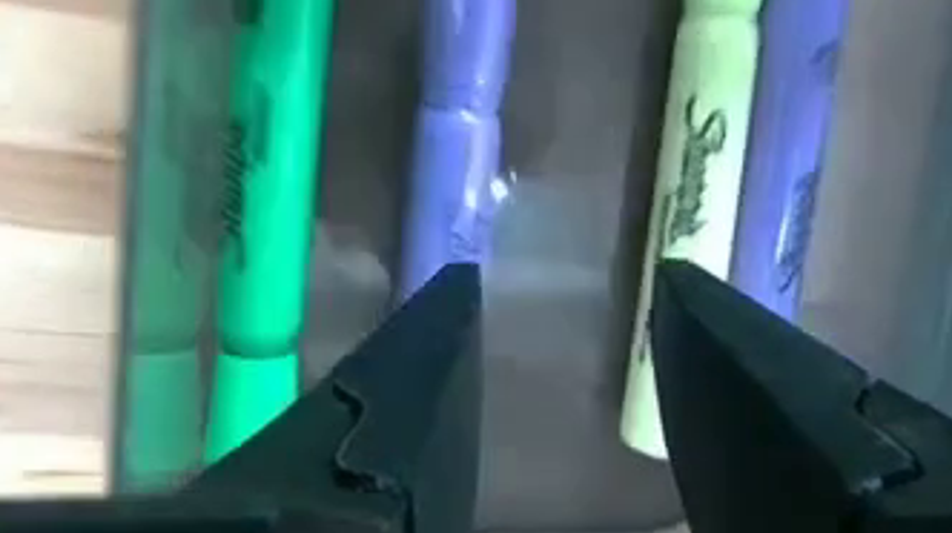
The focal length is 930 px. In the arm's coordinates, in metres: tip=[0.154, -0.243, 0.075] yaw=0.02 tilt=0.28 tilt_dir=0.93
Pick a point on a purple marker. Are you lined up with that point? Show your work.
Purple marker: pixel (457, 138)
Where the gripper would land: (473, 173)
Error right in the image ~ -0.003 m
Error up in the image ~ 0.007 m
Image right, in the arm's axes = (cos(yaw), sin(yaw)) = (cos(0.02), sin(0.02)) = (1.000, 0.020)
Image up, in the arm's axes = (-sin(yaw), cos(yaw)) = (-0.020, 1.000)
Move = error right * image right + error up * image up = -0.003 * (1.000, 0.020) + 0.007 * (-0.020, 1.000) = (-0.003, 0.007) m
New position = tip + move = (0.154, -0.243) + (-0.003, 0.007) = (0.151, -0.236) m
Length of the move = sqrt((-0.003)**2 + 0.007**2) = 0.008 m
Lined up (within 0.02 m)? 0.008 < 0.02, so yes
